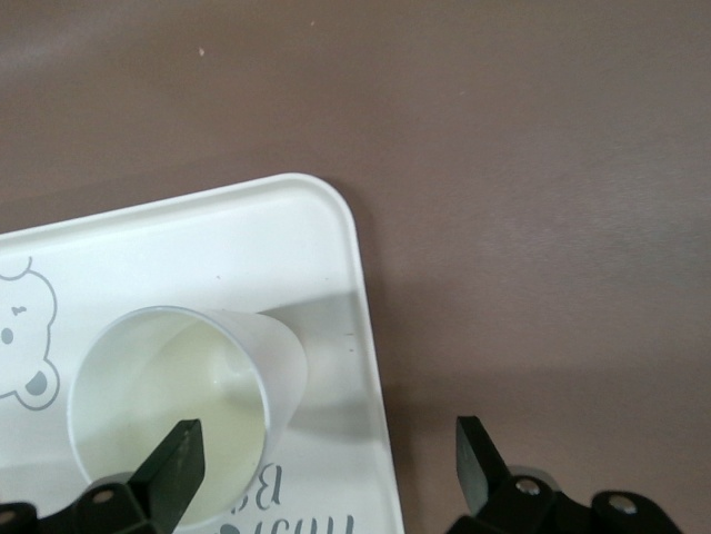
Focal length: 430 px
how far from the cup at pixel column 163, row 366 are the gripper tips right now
around 3.6 in
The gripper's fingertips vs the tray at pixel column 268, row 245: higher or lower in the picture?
lower
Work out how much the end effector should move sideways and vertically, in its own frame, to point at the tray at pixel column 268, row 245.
left by 1.4 in, up by 2.5 in
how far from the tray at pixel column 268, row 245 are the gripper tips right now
around 4.1 in
